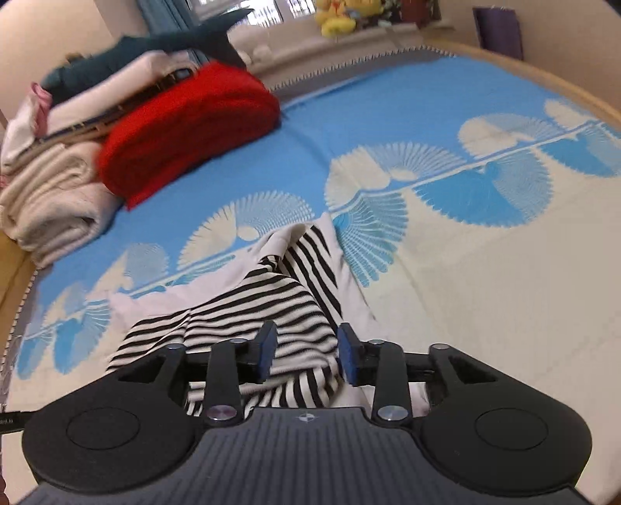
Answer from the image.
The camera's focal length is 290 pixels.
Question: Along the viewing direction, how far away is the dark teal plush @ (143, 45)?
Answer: Approximately 23.9 in.

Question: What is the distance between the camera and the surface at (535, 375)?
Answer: Approximately 7.7 in.

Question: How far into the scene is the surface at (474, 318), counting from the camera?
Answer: Approximately 10.3 in.

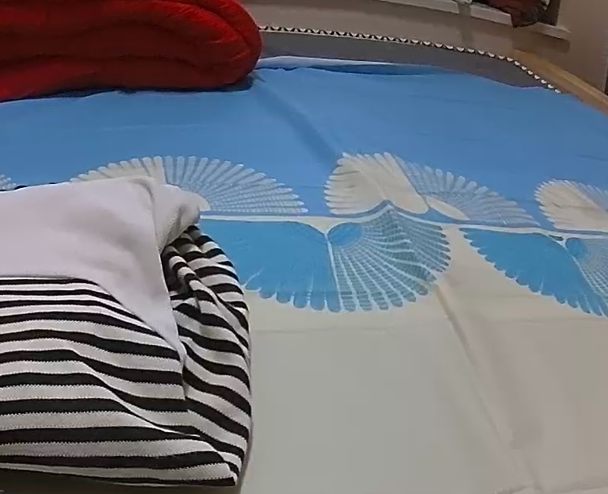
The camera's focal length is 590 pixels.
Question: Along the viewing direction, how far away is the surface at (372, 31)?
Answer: Approximately 55.3 in.

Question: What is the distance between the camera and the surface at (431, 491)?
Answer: Approximately 11.8 in.

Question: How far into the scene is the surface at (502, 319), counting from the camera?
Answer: Approximately 18.1 in.

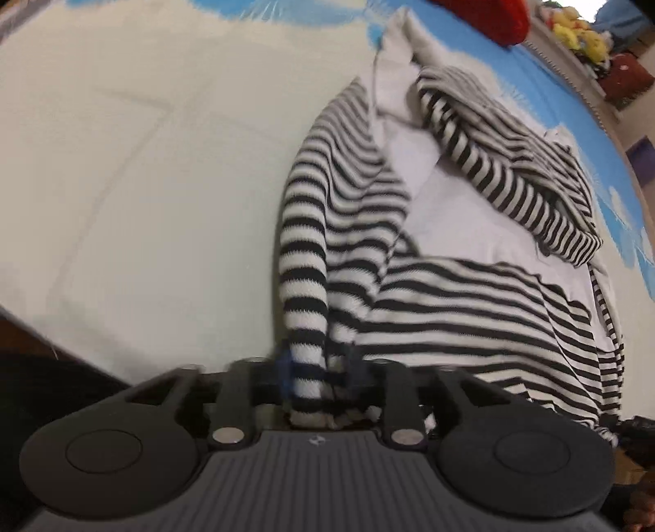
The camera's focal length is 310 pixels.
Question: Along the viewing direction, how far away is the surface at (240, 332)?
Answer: Approximately 6.9 in.

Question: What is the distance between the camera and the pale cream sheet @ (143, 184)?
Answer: Approximately 7.0 in.

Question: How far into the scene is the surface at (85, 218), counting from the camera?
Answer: Approximately 6.4 in.

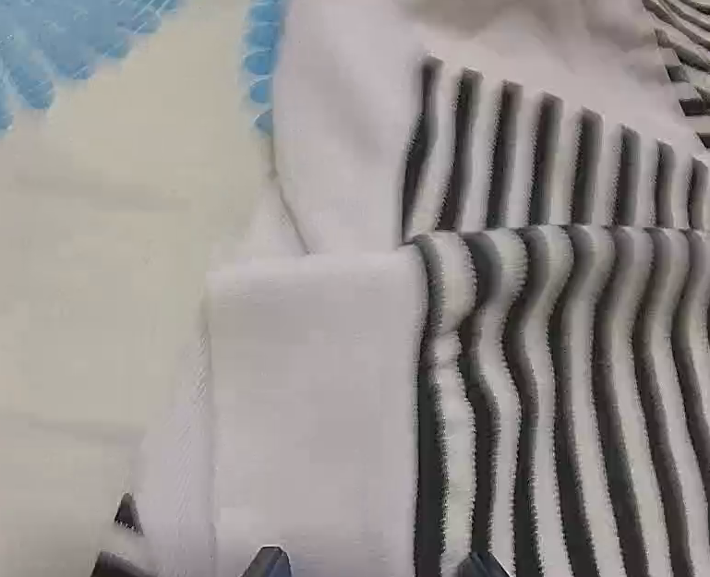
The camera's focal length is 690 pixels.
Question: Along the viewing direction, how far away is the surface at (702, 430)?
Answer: Approximately 7.1 in.

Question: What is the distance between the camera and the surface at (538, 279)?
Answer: Approximately 7.3 in.

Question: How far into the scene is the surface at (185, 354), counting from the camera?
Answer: Approximately 6.9 in.

